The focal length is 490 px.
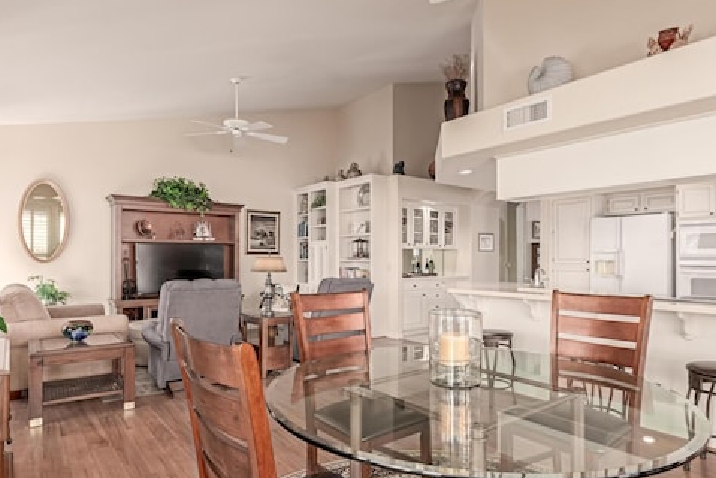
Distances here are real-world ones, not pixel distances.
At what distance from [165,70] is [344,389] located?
410cm

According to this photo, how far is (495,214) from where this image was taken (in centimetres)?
816

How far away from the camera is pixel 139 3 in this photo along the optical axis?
10.7 ft

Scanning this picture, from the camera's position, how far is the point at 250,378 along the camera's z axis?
3.32ft

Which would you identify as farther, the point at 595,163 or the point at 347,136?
the point at 347,136

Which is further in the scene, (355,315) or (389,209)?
(389,209)

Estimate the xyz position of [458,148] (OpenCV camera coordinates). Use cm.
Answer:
(83, -74, 408)

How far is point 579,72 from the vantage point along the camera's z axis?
3.64 m

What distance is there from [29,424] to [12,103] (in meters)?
3.29

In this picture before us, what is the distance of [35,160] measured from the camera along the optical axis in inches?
237

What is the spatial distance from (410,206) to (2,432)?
5762 millimetres

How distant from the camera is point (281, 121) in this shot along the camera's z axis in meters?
8.01

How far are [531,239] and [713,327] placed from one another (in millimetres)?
5689

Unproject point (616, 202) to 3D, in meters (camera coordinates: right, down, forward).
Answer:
(3.00, -0.42, 5.72)

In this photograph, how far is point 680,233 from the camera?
5.08 metres

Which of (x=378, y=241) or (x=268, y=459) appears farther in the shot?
(x=378, y=241)

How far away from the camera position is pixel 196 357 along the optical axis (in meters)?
1.17

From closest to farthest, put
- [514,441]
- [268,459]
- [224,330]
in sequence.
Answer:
1. [268,459]
2. [514,441]
3. [224,330]

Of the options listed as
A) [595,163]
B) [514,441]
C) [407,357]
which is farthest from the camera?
[595,163]

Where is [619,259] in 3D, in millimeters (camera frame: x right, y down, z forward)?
(2909, 228, 5458)

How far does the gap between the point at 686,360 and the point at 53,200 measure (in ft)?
22.0

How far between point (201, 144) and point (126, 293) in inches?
93.1

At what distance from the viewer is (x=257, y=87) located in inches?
240
